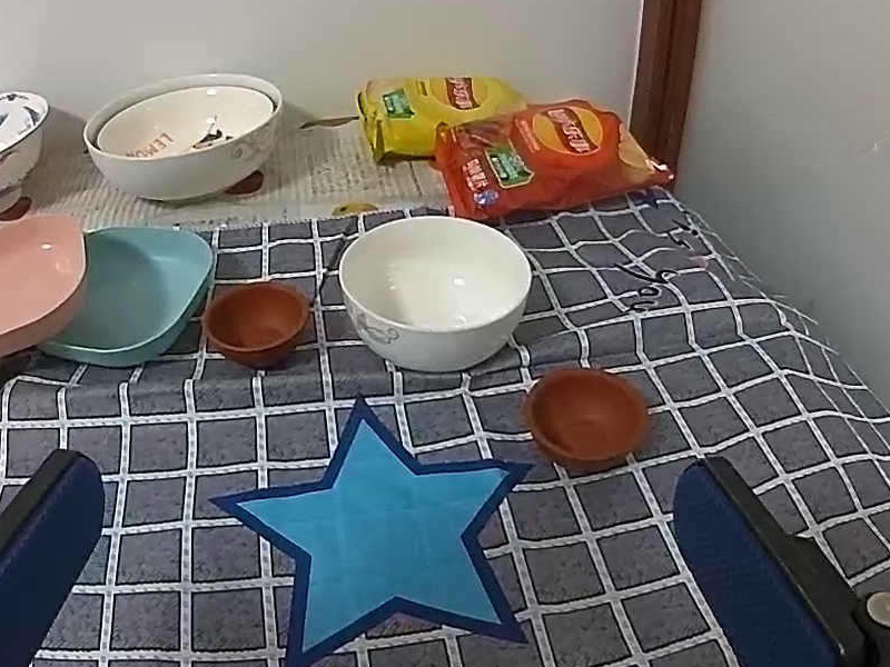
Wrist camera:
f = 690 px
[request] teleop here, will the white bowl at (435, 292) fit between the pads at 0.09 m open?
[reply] Nope
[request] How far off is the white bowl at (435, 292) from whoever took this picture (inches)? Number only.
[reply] 18.8
